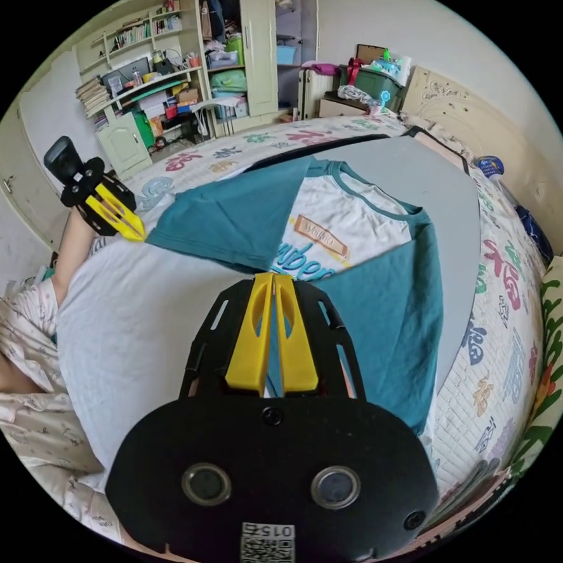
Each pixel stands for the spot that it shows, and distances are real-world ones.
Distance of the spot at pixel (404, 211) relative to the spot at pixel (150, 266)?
Roughly 52.4 centimeters.
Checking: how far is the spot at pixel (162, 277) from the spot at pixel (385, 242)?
Roughly 38.7 centimeters.
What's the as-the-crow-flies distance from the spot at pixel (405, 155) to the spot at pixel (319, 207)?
Roughly 66.5 centimeters.
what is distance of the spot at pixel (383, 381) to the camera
Roughly 18.0 centimeters.
